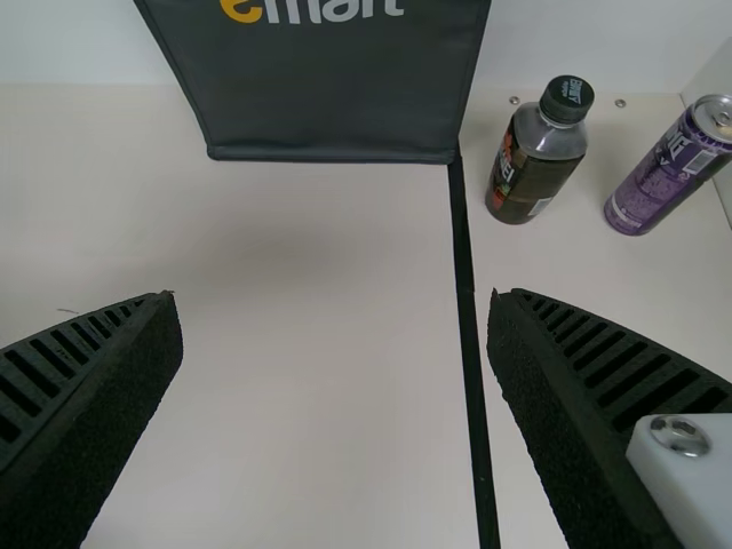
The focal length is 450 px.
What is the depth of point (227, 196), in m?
0.521
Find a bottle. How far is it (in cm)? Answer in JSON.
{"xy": [542, 148], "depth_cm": 40.1}
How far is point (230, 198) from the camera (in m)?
0.521
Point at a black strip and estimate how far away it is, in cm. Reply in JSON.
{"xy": [459, 206], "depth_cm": 52.2}
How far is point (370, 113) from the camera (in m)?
0.485
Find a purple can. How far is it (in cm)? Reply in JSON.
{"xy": [694, 149], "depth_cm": 38.7}
